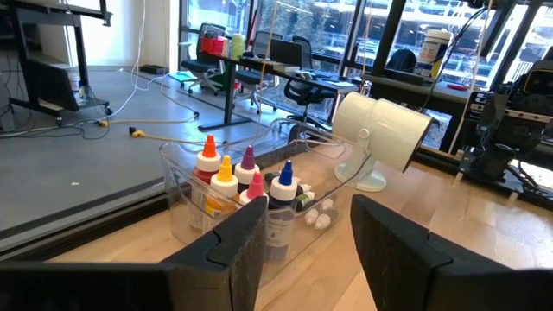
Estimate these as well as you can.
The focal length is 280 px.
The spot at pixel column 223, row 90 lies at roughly 3.998 m from the camera.
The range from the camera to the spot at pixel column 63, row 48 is 3.501 m.
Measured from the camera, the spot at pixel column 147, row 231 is 0.340 m away.
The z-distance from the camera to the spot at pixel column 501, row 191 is 0.613 m.
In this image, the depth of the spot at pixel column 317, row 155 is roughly 0.641 m.
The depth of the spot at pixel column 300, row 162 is 0.592 m.
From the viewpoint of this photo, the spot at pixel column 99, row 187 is 1.785 m away.
